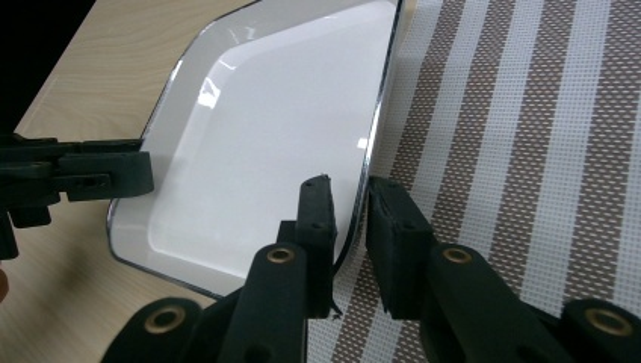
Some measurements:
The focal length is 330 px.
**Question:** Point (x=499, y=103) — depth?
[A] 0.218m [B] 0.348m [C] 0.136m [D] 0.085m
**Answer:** [C]

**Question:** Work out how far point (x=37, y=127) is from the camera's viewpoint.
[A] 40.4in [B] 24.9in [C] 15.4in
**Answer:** [C]

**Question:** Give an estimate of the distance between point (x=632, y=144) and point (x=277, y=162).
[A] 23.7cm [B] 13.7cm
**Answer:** [B]

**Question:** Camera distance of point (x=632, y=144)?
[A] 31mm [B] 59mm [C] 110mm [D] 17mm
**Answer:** [C]

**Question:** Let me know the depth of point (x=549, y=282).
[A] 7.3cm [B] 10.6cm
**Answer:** [B]

